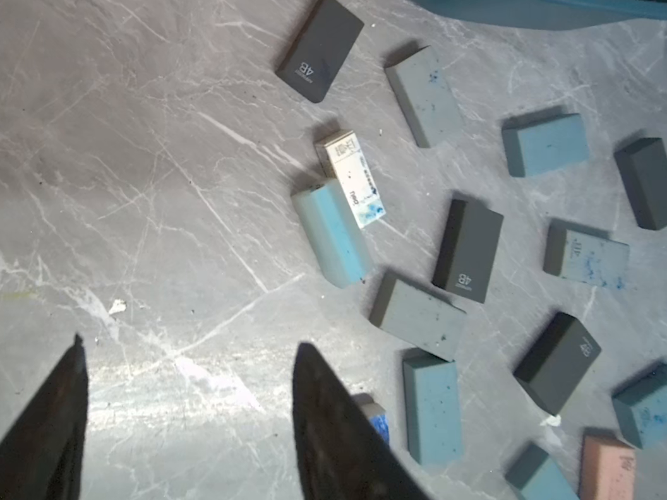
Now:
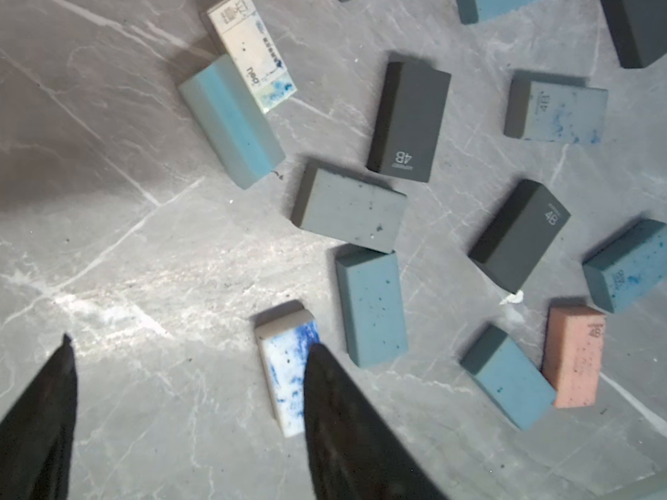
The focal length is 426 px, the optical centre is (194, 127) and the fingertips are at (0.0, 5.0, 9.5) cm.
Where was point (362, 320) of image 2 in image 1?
[425, 420]
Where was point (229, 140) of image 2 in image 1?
[333, 247]
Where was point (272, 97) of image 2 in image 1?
[367, 216]
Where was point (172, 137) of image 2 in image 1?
[283, 236]
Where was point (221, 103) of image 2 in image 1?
[329, 217]
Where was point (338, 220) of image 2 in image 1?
[410, 326]
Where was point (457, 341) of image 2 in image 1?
[503, 455]
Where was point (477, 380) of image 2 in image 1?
[522, 496]
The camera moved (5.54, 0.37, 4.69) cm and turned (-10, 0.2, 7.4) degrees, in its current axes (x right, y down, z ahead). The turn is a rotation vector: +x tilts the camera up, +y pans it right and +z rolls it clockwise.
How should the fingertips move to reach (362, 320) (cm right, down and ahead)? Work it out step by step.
Match in image 1: (425, 420)
Lens distortion: small
Without the rotation = (425, 420) rotated by (10, -0.2, -7.4) degrees = (431, 293)
Shift in x = 431 - 362 = 69 px
Pixels from centre = 431 - 194 = 237 px
Depth = (focal length * move right - pixels from centre * move ahead) / shift = (426 * 5.54 - 237 * 4.69) / 69 = (2360.04 - 1111.53) / 69 = 1248.51 / 69 = 18.1 cm
Right of the camera ~ 7.2 cm
Down from the camera ~ 7.7 cm
Offset = (right, down, depth) - fingertips = (7.2, 7.7, 18.1) - (0.0, 5.0, 9.5) = (7.2, 2.7, 8.6) cm
Would closing now pinch that exact spot? no
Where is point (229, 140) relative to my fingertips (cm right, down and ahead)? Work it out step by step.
Match in image 1: (333, 247)
Lens distortion: small
Without the rotation = (333, 247) rotated by (10, -0.2, -7.4) degrees = (336, 152)
Shift in x = 336 - 229 = 107 px
Pixels from centre = 336 - 194 = 142 px
Depth = (focal length * move right - pixels from centre * move ahead) / shift = (426 * 5.54 - 142 * 4.69) / 107 = (2360.04 - 665.98) / 107 = 1694.06 / 107 = 15.8 cm
Right of the camera = (x - centre x) * depth / focal length = (229 - 194) * 15.8 / 426 = 1.3 cm
Down from the camera = (y - centre y) * depth / focal length = (140 - 127) * 15.8 / 426 = 0.5 cm
Offset = (right, down, depth) - fingertips = (1.3, 0.5, 15.8) - (0.0, 5.0, 9.5) = (1.3, -4.5, 6.3) cm
Would closing now pinch that exact spot? no
